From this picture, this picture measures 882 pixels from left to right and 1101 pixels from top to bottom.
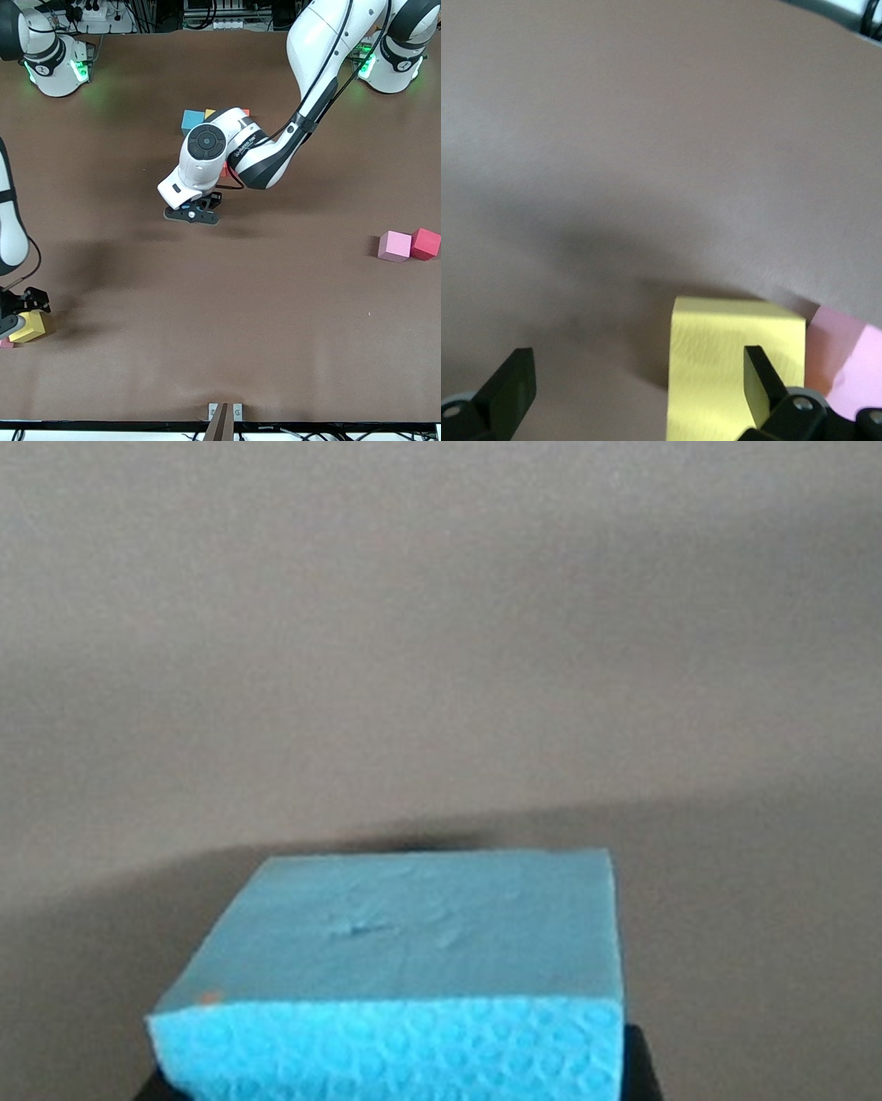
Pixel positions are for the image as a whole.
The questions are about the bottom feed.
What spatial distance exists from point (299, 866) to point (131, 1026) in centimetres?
6.6

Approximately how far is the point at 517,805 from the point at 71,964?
3.67 inches

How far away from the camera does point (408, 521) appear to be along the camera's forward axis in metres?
0.207

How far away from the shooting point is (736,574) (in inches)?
8.60

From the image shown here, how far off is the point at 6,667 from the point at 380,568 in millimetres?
72

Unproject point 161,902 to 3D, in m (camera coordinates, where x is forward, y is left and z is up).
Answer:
(0.217, 0.055, -0.025)

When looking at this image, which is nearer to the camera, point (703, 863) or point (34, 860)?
point (34, 860)

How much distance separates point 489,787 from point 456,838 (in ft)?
0.041

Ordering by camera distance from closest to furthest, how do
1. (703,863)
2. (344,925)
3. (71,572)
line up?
1. (344,925)
2. (71,572)
3. (703,863)

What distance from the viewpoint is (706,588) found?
218 mm

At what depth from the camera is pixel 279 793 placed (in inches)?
8.48

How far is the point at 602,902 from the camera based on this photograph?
156 mm

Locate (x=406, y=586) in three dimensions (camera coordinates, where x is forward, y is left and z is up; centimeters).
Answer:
(21.0, 0.7, 3.6)

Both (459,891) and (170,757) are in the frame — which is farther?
(170,757)

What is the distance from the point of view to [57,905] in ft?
0.703

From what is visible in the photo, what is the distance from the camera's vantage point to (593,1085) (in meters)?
0.132

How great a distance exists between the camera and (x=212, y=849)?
0.709 ft
